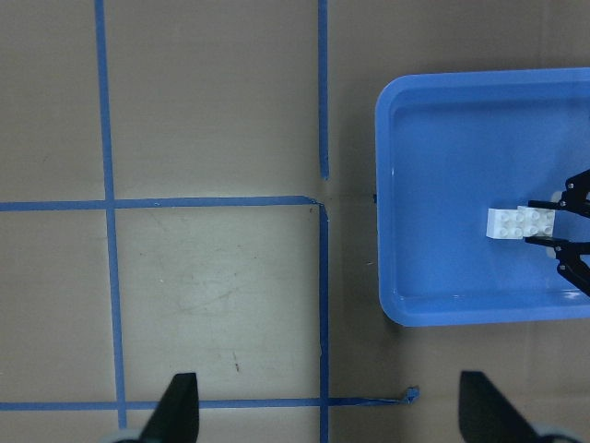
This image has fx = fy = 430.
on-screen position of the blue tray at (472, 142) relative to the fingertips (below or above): above
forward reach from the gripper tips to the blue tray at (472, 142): 32.9 cm
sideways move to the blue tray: 17.9 cm right
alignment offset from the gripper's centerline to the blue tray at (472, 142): 17.9 cm right, 11.1 cm up
